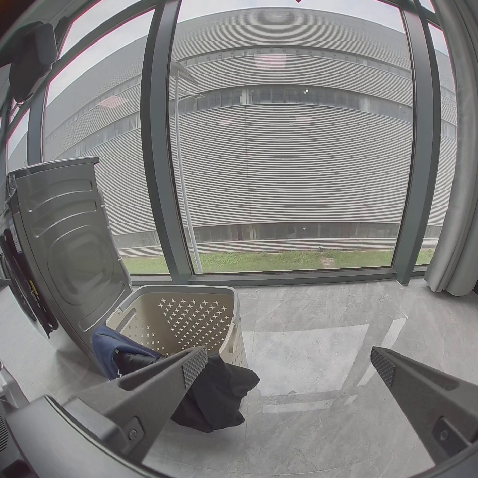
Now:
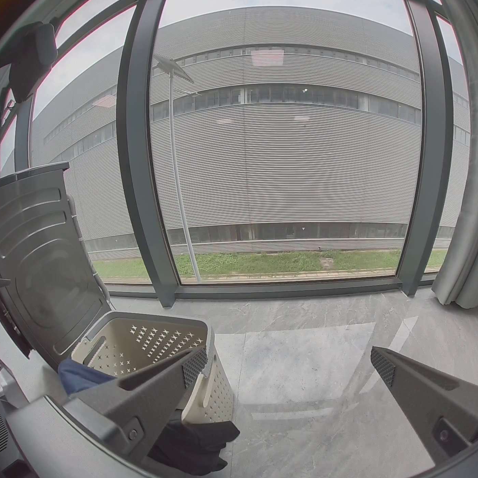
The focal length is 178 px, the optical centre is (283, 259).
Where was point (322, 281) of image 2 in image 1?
[323, 270]
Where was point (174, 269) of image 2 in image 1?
[188, 261]
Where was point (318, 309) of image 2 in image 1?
[320, 294]
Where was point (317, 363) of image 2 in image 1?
[320, 338]
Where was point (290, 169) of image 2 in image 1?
[295, 170]
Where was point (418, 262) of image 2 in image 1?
[410, 254]
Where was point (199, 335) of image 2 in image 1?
[225, 303]
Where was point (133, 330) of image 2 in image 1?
[161, 304]
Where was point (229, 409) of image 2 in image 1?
hidden
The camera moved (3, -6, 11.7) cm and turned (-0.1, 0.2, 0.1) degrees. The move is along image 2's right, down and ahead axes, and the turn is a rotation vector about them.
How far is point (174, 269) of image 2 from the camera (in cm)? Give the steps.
Same point in image 1: (188, 261)
Lens distortion: too large to triangulate
Estimated depth ≈ 95.7 cm
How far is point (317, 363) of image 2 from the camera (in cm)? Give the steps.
Same point in image 1: (320, 338)
Lens distortion: too large to triangulate
Estimated depth ≈ 63.3 cm
